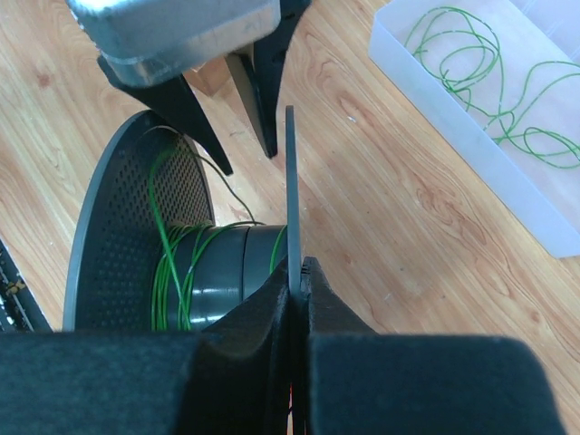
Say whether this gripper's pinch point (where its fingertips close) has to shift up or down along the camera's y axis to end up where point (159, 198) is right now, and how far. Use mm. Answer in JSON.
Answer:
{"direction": "up", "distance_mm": 27}

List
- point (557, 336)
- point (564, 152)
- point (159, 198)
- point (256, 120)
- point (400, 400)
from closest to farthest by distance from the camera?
point (400, 400), point (159, 198), point (256, 120), point (557, 336), point (564, 152)

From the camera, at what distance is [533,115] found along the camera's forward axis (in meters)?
0.382

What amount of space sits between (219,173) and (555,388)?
36.1 centimetres

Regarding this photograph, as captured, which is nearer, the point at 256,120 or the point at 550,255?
the point at 256,120

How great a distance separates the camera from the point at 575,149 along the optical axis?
1.217 ft

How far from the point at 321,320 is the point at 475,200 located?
0.340 meters

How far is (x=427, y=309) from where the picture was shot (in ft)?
1.164

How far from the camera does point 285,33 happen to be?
162 millimetres

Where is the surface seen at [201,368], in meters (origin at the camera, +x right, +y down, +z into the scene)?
(-0.008, 0.014, 0.038)

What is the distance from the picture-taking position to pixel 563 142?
0.374m

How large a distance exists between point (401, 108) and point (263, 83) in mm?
254

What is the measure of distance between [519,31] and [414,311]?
1.061 feet

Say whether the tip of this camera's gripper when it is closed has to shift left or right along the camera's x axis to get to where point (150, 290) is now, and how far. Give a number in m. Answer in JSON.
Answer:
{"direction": "left", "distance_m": 0.063}

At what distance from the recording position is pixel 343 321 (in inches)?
3.32

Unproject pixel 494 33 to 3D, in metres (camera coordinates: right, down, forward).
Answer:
(0.221, -0.199, 0.402)

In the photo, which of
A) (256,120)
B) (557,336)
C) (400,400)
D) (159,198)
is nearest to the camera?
(400,400)

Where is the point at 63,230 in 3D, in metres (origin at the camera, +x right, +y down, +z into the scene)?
(-0.221, 0.013, 0.396)

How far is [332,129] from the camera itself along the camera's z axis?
1.308ft

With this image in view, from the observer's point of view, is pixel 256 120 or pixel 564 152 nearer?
pixel 256 120

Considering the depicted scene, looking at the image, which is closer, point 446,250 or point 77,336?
point 77,336

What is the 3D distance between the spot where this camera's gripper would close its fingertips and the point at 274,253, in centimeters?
2.9

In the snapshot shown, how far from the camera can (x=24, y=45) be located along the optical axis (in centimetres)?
44.5

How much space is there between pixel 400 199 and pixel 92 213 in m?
0.303

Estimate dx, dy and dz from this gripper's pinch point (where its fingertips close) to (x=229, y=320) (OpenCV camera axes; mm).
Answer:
(-18, 4, -61)

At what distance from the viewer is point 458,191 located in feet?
1.232

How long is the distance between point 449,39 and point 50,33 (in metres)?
0.439
